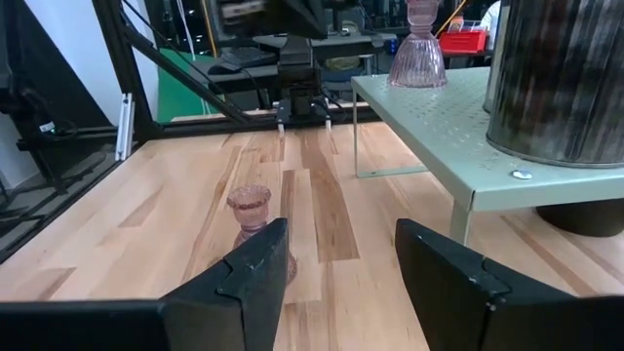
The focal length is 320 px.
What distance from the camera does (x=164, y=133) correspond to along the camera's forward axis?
0.73 meters

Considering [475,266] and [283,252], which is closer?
[475,266]

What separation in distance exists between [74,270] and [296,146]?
0.40 meters

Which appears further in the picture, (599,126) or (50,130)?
(50,130)

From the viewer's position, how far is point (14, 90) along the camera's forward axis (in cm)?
65.6

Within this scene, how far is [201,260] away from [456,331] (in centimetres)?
32.3

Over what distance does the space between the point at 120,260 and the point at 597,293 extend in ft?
1.55

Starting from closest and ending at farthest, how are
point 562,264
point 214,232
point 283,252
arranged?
point 283,252
point 562,264
point 214,232

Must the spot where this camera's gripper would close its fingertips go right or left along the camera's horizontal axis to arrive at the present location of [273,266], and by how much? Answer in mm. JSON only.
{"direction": "left", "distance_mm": 22}

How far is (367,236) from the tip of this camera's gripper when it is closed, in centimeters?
26.4

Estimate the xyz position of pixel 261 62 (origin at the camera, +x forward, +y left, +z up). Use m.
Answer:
(1.150, 0.202, 0.420)

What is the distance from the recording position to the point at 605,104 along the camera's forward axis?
0.466 feet

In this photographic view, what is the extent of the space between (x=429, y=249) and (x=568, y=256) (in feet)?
1.07

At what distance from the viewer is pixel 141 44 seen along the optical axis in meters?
0.64

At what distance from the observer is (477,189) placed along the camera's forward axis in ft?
0.48

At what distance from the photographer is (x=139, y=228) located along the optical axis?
41.1 centimetres

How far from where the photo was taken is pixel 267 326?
0.08 meters

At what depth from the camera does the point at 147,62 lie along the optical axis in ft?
2.46

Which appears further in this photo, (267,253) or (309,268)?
(309,268)

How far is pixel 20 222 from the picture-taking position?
418 mm

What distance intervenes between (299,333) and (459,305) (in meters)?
0.22

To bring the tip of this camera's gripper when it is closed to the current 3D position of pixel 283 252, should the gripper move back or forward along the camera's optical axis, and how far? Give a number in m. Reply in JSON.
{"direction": "back", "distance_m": 0.018}

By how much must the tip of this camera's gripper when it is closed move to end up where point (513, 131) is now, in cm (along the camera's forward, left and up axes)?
(6.5, -9.8, 4.5)

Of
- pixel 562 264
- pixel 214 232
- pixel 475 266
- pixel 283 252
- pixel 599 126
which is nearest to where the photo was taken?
pixel 475 266

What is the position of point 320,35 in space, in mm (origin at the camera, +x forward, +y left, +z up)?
(342, -3, 155)

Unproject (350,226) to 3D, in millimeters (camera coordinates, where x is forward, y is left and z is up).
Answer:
(384, -40, -58)

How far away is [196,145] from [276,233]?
2.093ft
